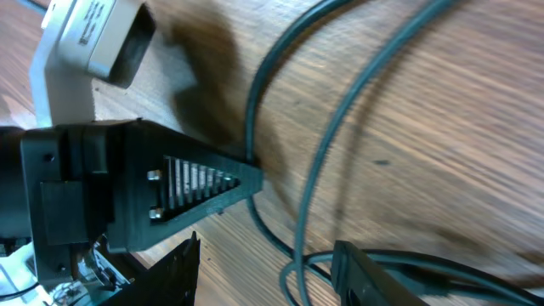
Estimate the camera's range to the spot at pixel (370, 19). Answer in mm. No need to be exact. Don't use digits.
One hundred ten millimetres.
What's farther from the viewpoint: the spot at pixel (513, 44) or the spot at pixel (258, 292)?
The spot at pixel (258, 292).
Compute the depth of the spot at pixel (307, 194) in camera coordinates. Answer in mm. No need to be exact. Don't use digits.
One hundred sixty-four millimetres.
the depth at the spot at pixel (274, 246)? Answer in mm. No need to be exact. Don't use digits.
Two hundred seven millimetres.
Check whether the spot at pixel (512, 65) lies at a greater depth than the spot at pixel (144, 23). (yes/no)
No.
